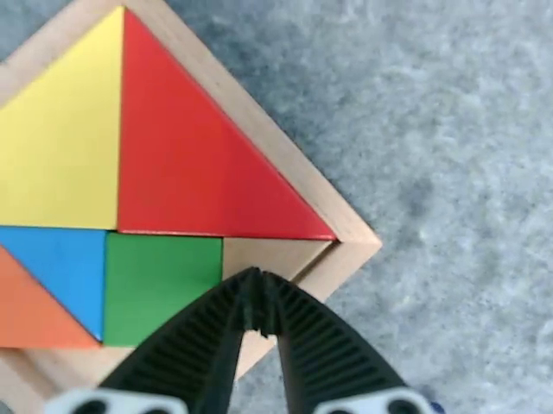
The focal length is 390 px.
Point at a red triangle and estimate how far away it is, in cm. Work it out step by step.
Location: (194, 177)
Opposite edges: (118, 227), (232, 123)
Size in the image = sqrt((232 - 118)^2 + (227 - 123)^2) = 154 px
Physical size ≈ 4.7 cm
Distance from the camera = focal length * physical size / size in the image = 390 * 4.7 / 154 = 11.9 cm
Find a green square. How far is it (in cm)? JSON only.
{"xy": [156, 273], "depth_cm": 12.0}
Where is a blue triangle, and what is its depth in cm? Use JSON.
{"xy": [64, 258], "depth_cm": 11.8}
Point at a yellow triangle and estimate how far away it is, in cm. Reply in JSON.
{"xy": [60, 124], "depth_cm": 11.7}
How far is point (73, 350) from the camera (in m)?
0.13
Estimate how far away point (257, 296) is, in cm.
11.4
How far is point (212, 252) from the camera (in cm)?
12.0
